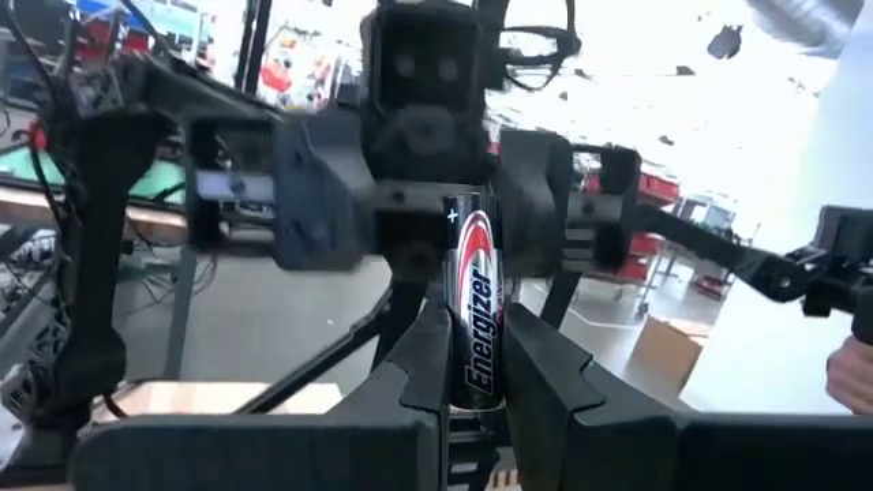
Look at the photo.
The estimated length of the battery is 4.7 centimeters.
The breadth of the battery is about 1.2 centimeters.
The battery has a depth from the camera of 9.7 centimeters.
